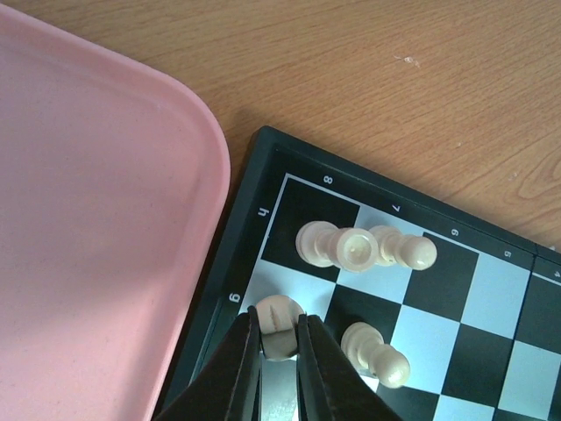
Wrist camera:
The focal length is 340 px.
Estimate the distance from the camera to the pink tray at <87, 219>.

4.7 inches

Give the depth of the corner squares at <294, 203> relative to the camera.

5.0 inches

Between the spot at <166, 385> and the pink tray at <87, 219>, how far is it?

2.5 inches

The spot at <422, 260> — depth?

4.4 inches

